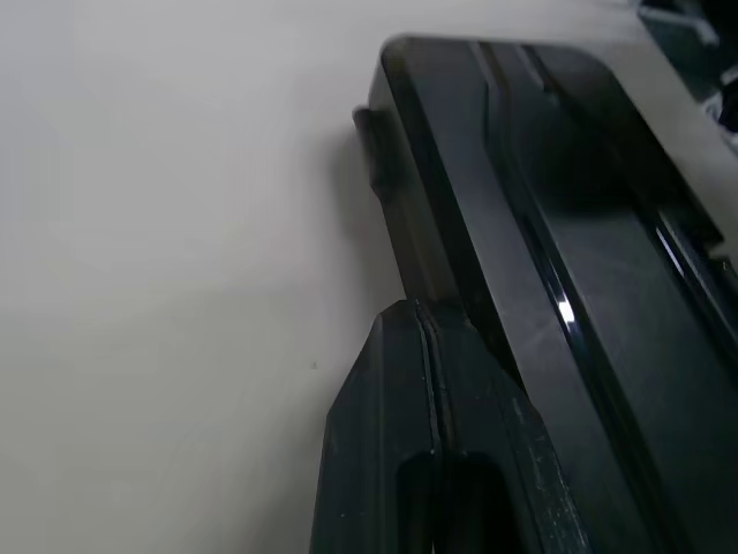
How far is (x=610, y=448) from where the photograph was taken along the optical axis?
81 mm

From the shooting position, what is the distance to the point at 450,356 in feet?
0.235

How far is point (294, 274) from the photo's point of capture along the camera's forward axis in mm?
113

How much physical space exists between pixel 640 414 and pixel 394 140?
8.3 cm

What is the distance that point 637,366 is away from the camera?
9.1 centimetres

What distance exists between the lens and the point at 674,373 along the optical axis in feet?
0.302

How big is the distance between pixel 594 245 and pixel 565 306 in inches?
0.82

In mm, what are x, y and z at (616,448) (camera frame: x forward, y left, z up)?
(81, -44, -30)

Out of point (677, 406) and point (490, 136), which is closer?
point (677, 406)

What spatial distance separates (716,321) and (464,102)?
0.259ft

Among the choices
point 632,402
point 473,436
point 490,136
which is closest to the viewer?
point 473,436

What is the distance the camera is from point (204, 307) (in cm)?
10.3

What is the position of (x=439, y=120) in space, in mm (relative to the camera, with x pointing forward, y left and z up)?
(114, -17, 40)

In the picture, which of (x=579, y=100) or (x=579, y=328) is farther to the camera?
(x=579, y=100)

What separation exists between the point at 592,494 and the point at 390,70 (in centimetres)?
10.7

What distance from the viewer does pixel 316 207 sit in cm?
12.6

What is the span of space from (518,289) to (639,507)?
4.3 cm

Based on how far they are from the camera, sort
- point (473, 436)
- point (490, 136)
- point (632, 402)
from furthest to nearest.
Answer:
point (490, 136) → point (632, 402) → point (473, 436)

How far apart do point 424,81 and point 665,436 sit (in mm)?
98

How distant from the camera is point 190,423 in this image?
0.297ft

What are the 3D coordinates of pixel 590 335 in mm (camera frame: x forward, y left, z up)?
(92, -45, -11)

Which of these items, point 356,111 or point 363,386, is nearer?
point 363,386

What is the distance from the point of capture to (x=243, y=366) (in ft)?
0.323
